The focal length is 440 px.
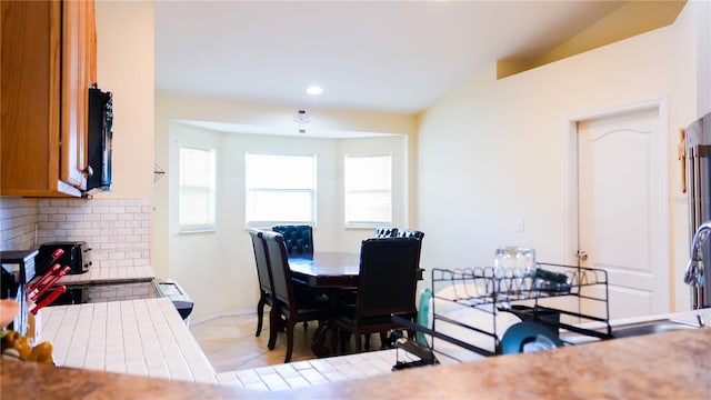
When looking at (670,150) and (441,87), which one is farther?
(441,87)

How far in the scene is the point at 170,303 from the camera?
171 centimetres

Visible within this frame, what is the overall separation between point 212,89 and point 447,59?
2.21 m

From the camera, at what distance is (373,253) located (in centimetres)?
313

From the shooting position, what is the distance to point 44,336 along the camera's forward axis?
1250mm

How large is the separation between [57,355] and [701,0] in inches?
120

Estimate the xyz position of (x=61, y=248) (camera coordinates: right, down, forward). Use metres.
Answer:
(-1.48, 0.24, 2.24)

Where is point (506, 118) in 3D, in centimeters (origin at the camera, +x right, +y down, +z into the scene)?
(130, -71, 383)

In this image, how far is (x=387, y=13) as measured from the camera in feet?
10.6

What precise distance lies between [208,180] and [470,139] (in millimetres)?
2946

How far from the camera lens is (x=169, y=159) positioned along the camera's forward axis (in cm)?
433

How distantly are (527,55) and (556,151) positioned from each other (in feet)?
3.58

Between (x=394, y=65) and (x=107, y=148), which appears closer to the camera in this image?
(x=107, y=148)

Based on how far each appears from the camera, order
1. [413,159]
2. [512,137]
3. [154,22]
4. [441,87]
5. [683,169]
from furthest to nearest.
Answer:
[413,159]
[441,87]
[512,137]
[154,22]
[683,169]

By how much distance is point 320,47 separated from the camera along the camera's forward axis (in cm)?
364

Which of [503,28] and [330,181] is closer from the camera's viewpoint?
[503,28]

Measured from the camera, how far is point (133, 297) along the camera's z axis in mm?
2023

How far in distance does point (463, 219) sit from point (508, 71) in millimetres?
1428

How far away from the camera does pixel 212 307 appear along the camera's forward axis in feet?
16.6

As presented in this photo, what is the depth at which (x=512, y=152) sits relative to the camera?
375 cm

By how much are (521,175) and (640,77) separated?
1.10 meters

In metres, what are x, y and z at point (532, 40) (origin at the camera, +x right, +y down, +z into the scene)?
(1.48, -1.33, 3.71)

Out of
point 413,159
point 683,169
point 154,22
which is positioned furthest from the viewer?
point 413,159
